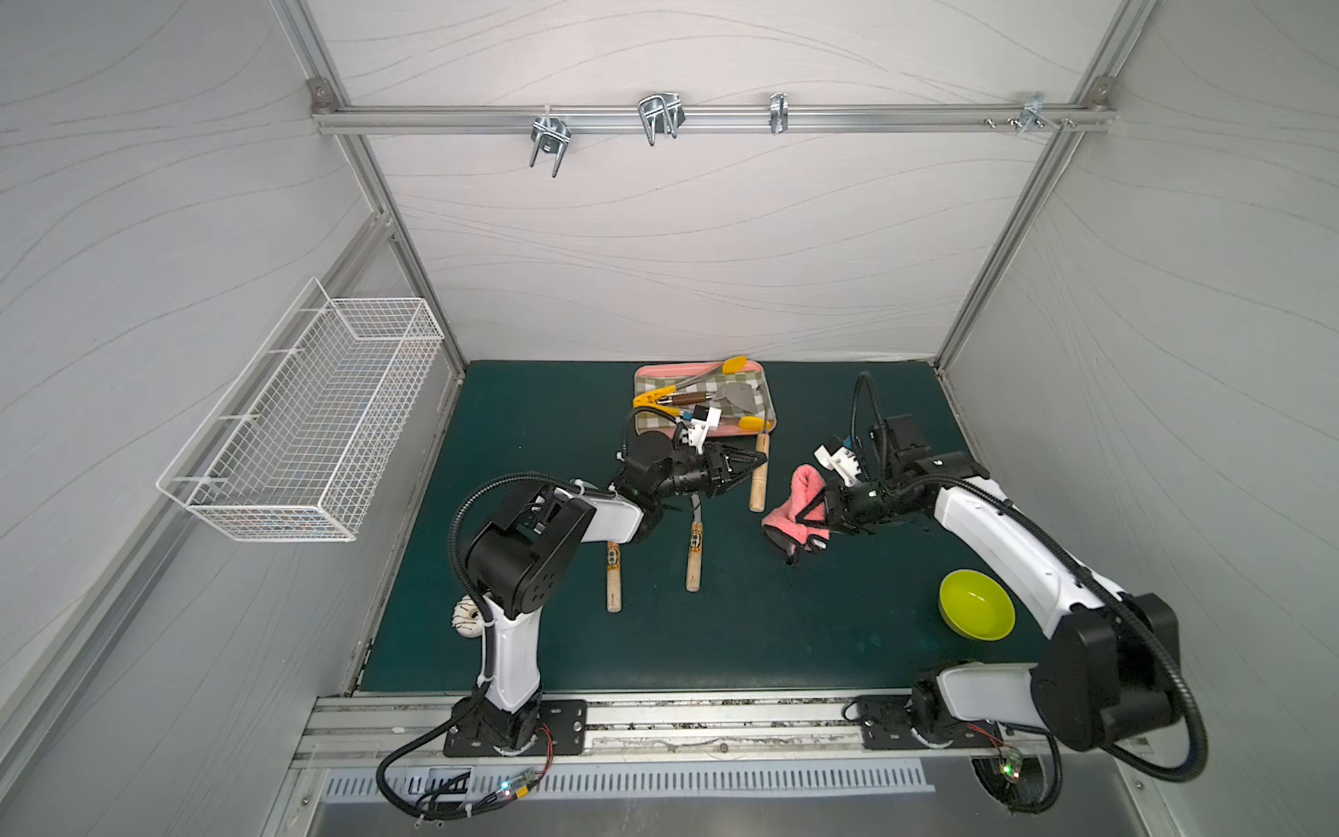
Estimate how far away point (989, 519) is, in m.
0.532
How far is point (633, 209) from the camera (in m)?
0.967
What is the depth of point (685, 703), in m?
0.780
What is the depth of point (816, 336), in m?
1.224
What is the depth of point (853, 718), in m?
0.768
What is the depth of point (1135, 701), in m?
0.430
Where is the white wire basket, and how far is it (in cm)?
(303, 446), 69.3 cm
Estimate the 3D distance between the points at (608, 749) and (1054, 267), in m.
1.095
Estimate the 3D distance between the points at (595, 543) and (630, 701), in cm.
33.1
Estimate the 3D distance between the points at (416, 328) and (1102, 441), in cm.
107.2
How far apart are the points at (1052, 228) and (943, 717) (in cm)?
84.3
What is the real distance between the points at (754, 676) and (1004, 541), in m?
0.457
